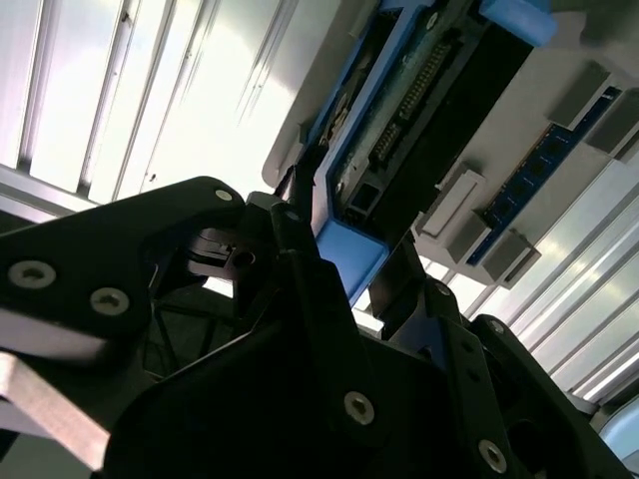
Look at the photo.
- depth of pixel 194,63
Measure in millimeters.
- Close to 240mm.
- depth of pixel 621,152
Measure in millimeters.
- Close to 243mm.
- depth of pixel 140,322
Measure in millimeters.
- Close to 62mm.
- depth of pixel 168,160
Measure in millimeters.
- Close to 269mm.
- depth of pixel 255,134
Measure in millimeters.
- Close to 262mm.
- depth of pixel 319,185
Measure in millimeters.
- Close to 136mm.
